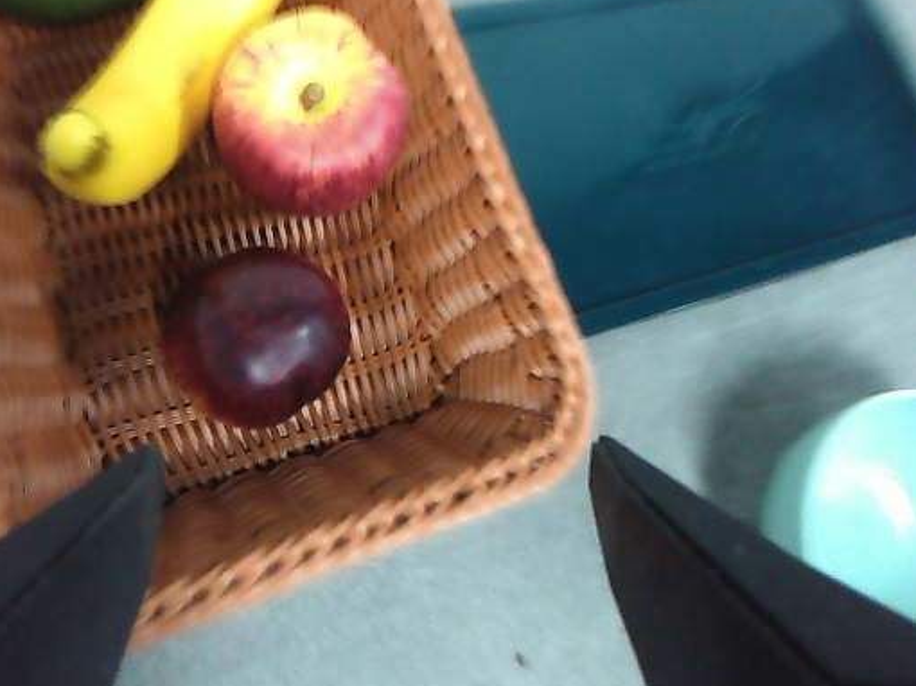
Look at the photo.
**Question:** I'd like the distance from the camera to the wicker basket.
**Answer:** 288 mm.

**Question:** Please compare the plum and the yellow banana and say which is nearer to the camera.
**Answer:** The plum.

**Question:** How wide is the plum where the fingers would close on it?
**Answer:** 57 mm.

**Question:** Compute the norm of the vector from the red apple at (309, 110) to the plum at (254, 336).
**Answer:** 79 mm.

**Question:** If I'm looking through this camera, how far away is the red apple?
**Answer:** 272 mm.

